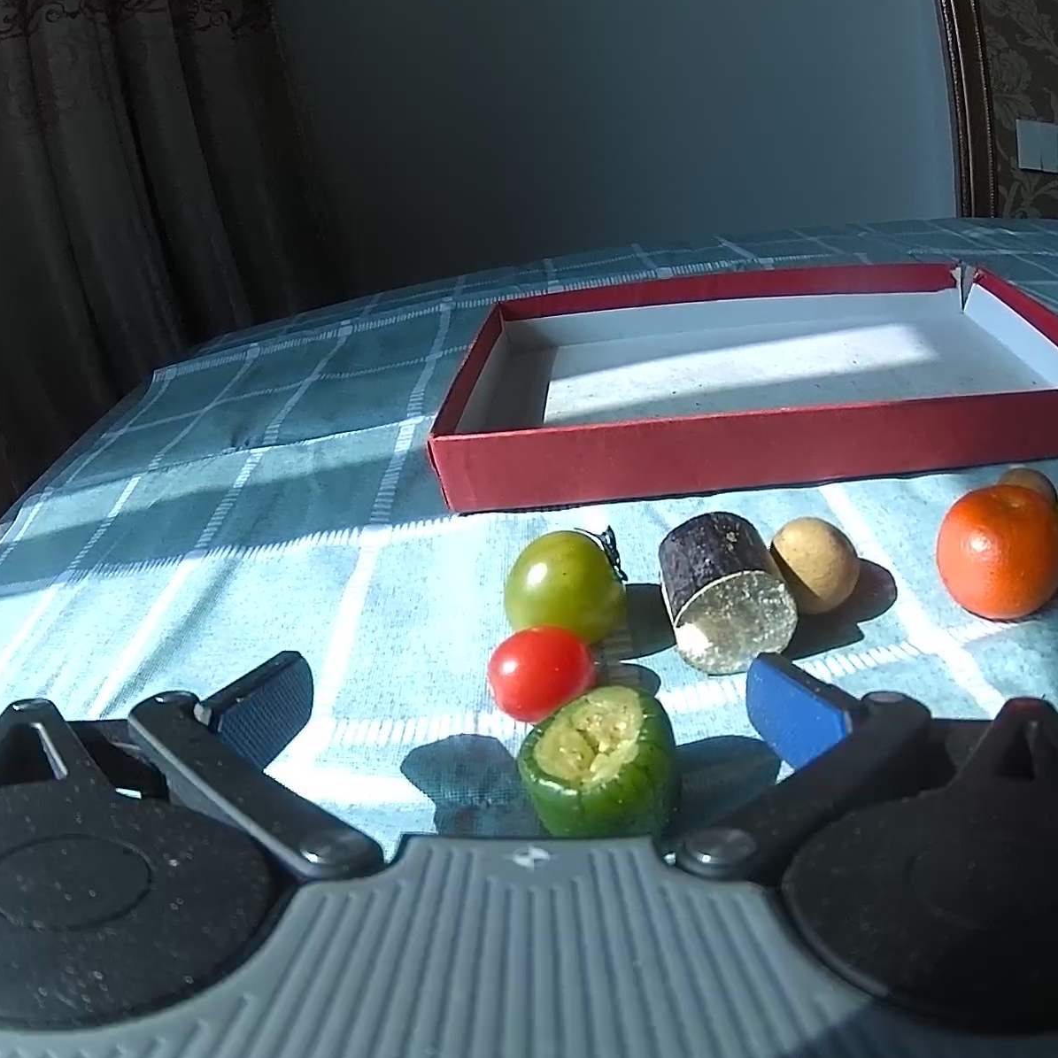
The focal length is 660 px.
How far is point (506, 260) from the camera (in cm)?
123.7
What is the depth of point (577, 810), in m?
0.113
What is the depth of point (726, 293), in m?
0.382
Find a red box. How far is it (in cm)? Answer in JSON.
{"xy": [732, 381], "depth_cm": 32.3}
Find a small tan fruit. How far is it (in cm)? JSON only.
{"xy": [815, 556], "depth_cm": 17.5}
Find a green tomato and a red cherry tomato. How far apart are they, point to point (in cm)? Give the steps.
Green tomato: at (565, 580), depth ≈ 17.8 cm
Red cherry tomato: at (540, 668), depth ≈ 16.2 cm
Offset in the image plane ≈ 2.2 cm
Depth offset = 17.8 − 16.2 = 1.6 cm
Straight-line distance = √(offset in the image plane² + depth offset²) = √(2.2² + 1.6²) = 2.7 cm
